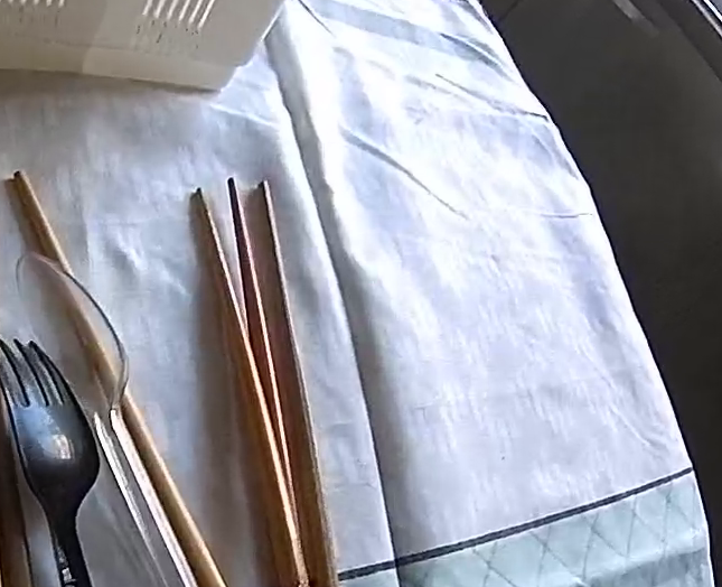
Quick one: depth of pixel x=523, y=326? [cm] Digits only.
31.7

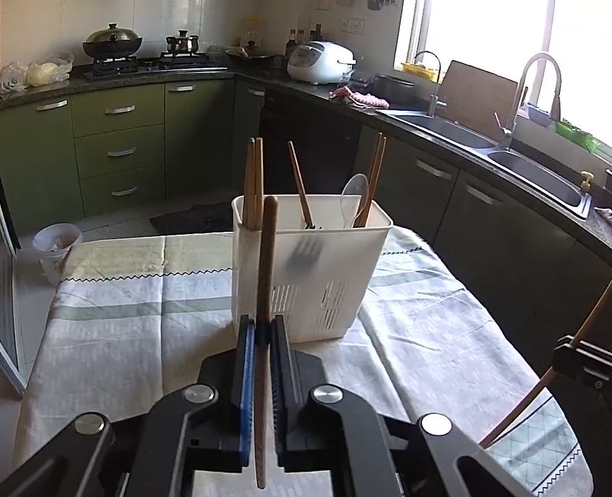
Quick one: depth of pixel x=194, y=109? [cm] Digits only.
160.9

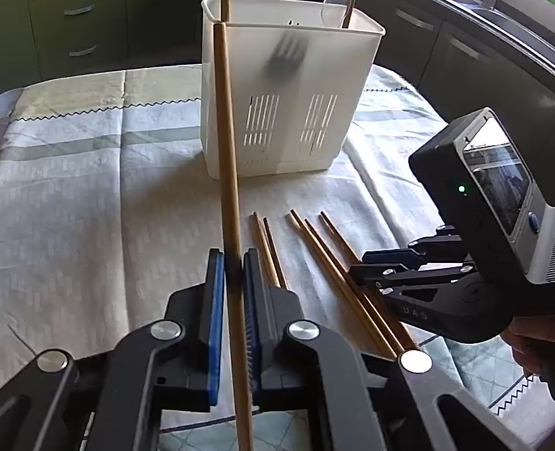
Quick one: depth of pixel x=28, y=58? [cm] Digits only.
122.4

